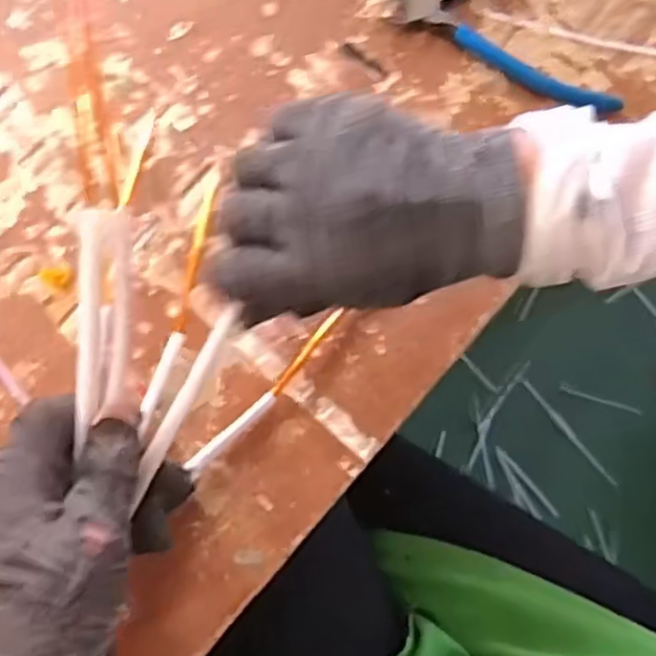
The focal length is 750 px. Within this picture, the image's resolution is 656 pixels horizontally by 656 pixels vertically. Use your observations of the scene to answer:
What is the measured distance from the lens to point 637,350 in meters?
1.215

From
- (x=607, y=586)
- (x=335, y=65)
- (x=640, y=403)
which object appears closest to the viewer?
(x=335, y=65)

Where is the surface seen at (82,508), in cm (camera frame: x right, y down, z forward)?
(-9.7, 7.0, 28.0)

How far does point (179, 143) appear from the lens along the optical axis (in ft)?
1.438

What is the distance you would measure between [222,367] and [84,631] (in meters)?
0.174

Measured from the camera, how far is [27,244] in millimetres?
414

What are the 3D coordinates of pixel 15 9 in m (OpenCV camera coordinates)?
(-0.195, -0.199, 0.443)

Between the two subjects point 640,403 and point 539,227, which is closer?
point 539,227

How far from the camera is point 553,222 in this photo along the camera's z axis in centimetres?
30.8

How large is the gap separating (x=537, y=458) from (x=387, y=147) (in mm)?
956

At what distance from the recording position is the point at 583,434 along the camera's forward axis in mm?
1216

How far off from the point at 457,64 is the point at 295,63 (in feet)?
0.317

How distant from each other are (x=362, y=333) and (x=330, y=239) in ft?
0.464

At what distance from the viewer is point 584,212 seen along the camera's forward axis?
30.5 centimetres

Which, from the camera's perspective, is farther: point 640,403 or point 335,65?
point 640,403

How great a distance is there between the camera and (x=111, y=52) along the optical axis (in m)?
0.445

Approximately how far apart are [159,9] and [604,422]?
3.202 feet

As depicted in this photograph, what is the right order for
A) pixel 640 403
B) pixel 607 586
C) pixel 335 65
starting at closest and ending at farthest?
pixel 335 65 < pixel 607 586 < pixel 640 403

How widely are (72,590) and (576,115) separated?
0.273 meters

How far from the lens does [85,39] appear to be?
0.445m

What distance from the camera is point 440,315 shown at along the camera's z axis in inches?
17.16

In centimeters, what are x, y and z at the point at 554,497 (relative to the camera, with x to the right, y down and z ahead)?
(32.2, 25.1, 116.7)
